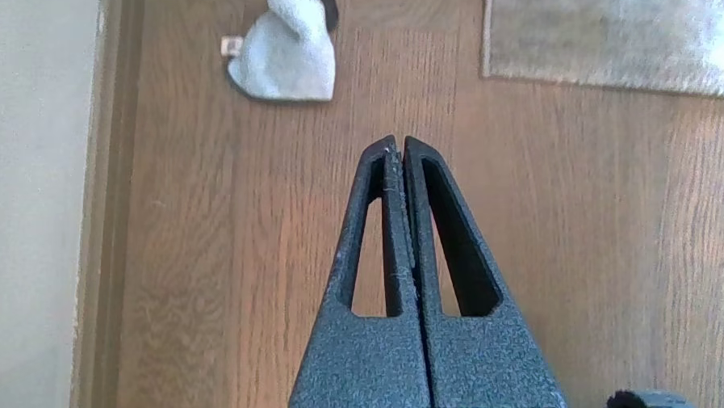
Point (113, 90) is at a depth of 548 mm.
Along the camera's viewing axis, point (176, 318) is 616 mm out.
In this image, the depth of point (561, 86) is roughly 625 mm.
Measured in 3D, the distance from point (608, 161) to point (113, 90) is 569 mm.
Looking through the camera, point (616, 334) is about 639 mm away.
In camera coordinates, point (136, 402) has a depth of 617 mm.
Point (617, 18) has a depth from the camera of 617 mm.
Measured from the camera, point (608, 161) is 632 mm away.
